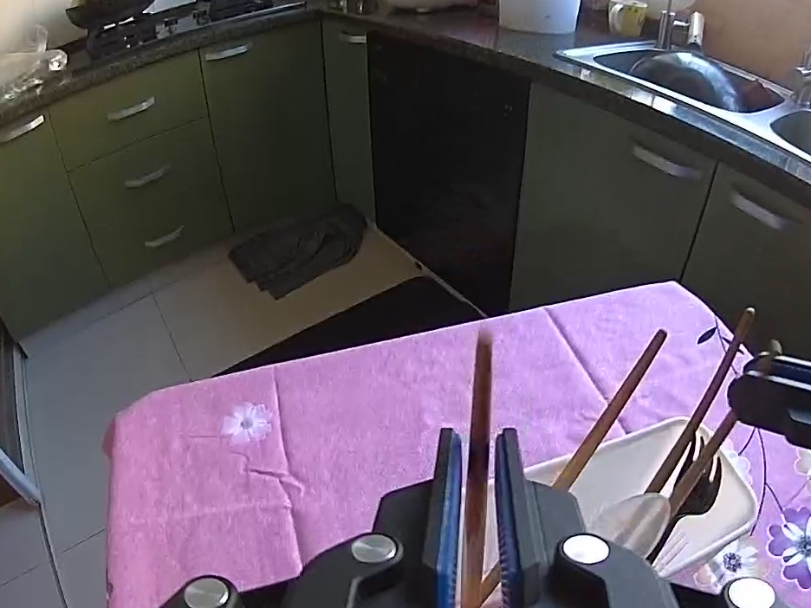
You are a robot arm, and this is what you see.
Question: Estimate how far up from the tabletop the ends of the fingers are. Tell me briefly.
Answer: The drop is 0.233 meters.

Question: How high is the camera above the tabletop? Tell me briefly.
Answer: The camera is at 0.347 meters.

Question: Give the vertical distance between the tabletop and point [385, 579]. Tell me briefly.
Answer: It's 0.265 meters up.

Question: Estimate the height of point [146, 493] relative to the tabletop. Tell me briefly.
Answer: It's 0.000 meters up.

